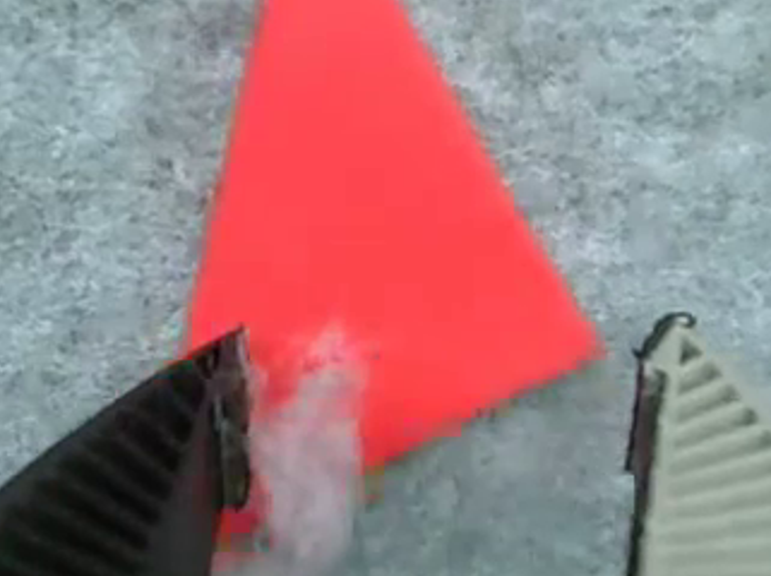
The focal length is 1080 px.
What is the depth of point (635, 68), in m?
0.122
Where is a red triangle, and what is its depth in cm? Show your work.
Position in the image: (368, 219)
Endpoints: (205, 249), (458, 102)
Span in pixels = sqrt((458 - 205)**2 + (249 - 102)**2) = 293 px
Actual span ~ 3.3 cm
Distance from the camera = focal length * actual span / span in pixels = 1080 * 3.3 / 293 = 12.2 cm
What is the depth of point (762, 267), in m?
0.137
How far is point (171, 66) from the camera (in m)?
0.117
